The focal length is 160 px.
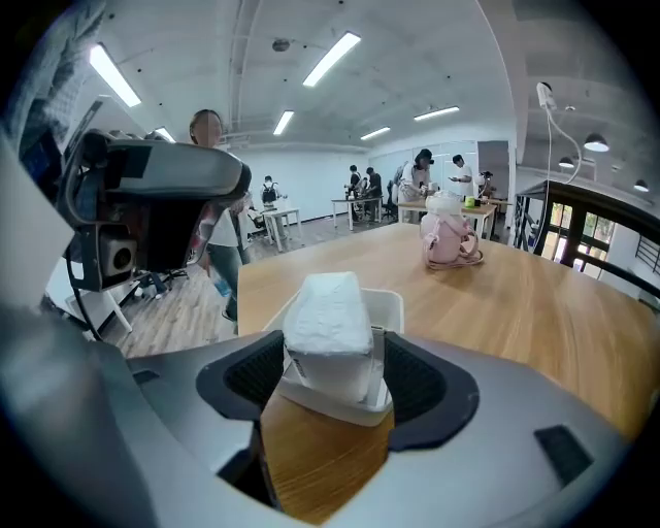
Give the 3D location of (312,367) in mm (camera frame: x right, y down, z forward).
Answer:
(-14, 76, 98)

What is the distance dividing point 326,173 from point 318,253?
5.484m

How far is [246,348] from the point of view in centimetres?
6.4

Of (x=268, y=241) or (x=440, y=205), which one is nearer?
(x=440, y=205)

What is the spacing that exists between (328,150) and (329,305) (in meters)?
6.177

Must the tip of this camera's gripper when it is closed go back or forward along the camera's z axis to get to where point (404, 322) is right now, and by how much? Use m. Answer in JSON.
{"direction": "forward", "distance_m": 0.103}

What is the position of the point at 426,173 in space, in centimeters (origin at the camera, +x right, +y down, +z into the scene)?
(148.1, -137.8, 204.3)

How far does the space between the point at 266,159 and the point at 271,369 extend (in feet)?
18.975

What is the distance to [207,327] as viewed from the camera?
1.209 m

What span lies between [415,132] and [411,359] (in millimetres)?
6158

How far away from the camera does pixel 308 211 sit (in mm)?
5217

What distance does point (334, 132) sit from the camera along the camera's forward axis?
4591 millimetres

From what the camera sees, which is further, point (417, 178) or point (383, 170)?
point (383, 170)

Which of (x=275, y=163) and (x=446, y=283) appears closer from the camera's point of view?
(x=446, y=283)

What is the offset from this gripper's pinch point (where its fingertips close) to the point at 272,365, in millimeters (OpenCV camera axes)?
(-27, 6, -31)

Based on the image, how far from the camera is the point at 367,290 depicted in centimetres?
19.2

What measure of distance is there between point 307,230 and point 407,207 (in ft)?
9.911

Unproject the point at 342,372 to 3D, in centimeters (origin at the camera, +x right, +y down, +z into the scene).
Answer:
(0.7, 6.8, 8.3)

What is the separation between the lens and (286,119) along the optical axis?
2742mm

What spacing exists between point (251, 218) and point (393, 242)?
4.974 metres

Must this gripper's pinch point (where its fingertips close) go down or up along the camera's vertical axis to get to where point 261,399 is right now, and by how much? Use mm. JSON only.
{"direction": "down", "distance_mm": 20}

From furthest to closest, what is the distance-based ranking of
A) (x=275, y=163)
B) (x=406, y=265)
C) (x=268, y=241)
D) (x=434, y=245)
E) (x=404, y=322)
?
(x=275, y=163) → (x=268, y=241) → (x=406, y=265) → (x=434, y=245) → (x=404, y=322)

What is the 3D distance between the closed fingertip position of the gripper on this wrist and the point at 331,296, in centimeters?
3.4

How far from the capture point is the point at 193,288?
189.9 cm

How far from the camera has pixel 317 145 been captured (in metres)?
4.588

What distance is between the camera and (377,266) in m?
0.373

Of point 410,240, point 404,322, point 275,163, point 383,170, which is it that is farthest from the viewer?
point 383,170
